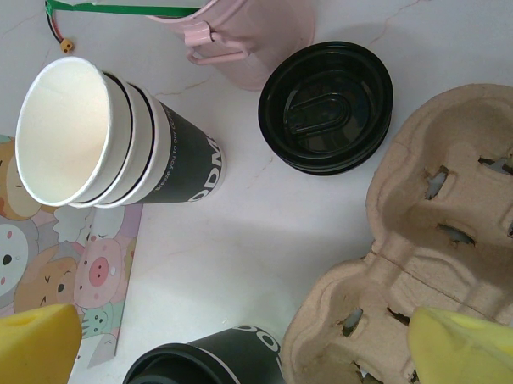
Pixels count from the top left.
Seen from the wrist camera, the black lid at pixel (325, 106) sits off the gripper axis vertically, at 27 mm up.
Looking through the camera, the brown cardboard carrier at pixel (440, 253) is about 175 mm away.
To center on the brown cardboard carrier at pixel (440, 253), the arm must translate right.
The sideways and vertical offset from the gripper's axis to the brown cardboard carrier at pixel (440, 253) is 104 mm right and 30 mm down.
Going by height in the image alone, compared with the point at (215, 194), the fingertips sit lower.
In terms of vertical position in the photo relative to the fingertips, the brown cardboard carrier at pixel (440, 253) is further up.
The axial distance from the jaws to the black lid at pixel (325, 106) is 179 mm.
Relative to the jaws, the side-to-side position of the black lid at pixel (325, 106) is 59 mm right.
